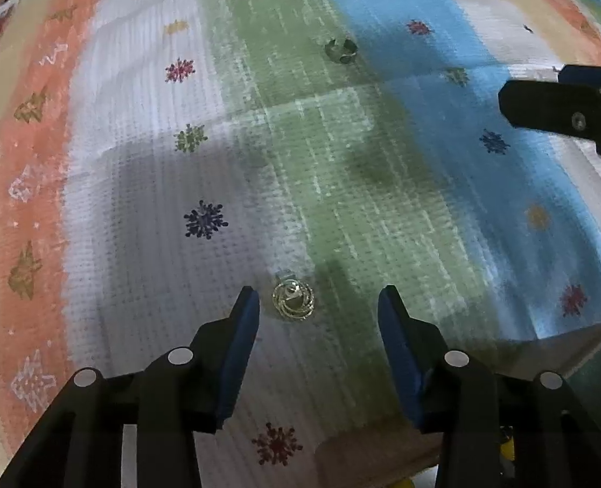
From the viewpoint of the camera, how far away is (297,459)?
0.441 feet

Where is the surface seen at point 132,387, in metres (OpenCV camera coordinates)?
(-0.046, 0.040, 0.076)

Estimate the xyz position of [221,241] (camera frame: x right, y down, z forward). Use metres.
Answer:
(-0.040, -0.001, 0.163)

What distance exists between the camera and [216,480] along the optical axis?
127 mm

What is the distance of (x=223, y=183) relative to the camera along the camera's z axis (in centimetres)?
17.4

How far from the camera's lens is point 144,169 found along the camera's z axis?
175 mm

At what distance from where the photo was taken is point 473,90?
199mm

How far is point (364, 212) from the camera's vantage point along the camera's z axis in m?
0.172

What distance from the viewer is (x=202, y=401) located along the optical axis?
2.84 inches

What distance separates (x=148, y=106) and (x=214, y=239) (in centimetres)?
10.7

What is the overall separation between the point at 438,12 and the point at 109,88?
0.283 m

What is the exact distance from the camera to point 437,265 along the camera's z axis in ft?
0.538

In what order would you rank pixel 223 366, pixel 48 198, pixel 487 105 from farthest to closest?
pixel 487 105, pixel 48 198, pixel 223 366

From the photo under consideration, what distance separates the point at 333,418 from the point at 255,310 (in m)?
0.070

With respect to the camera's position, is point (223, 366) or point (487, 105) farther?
point (487, 105)

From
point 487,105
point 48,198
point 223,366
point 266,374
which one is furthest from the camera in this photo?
point 487,105

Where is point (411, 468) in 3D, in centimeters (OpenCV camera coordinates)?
(3.4, 7.4, 8.5)

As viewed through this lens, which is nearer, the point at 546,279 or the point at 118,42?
the point at 546,279

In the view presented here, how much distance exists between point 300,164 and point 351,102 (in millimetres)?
57

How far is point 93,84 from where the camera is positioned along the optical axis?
194mm

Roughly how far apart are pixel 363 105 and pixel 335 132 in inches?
1.13

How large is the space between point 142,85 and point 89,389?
0.202 meters

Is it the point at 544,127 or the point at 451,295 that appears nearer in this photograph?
the point at 544,127
